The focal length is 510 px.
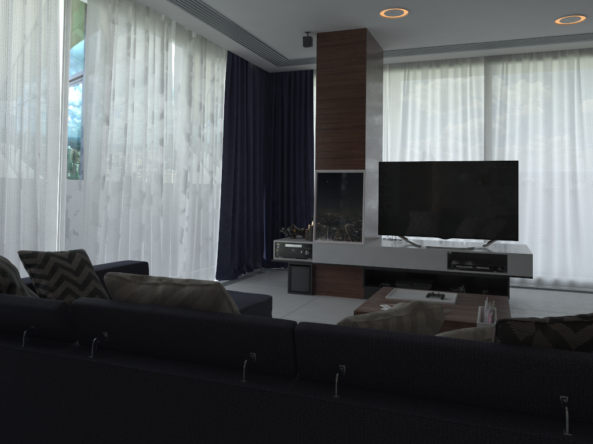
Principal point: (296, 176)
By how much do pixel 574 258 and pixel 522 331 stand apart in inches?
190

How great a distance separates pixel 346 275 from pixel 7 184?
2927 millimetres

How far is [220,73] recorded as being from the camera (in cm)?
561

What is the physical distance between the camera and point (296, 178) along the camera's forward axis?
21.7ft

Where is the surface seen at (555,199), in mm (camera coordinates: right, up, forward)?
(2812, -254, 5563)

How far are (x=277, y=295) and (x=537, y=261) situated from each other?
292 centimetres

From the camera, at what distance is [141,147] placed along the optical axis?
434cm

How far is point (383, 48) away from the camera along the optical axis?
5507 millimetres

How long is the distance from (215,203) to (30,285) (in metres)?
2.96

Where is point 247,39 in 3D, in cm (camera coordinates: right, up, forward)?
(-50, 141, 526)

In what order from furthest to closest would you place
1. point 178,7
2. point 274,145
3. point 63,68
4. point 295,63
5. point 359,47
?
point 274,145 → point 295,63 → point 359,47 → point 178,7 → point 63,68

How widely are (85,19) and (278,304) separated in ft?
9.33

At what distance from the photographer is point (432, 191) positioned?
471 centimetres

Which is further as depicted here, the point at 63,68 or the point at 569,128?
the point at 569,128

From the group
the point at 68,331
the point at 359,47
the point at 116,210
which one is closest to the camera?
the point at 68,331

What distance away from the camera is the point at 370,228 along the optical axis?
16.5 ft

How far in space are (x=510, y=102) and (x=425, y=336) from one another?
5.01m

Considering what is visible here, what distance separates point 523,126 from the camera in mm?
5635

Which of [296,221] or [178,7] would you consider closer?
[178,7]

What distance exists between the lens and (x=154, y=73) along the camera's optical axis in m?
4.57

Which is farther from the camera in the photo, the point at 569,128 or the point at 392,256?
the point at 569,128

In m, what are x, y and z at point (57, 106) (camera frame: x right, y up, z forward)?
(-1.67, 0.49, 3.58)

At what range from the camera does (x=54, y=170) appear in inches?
140
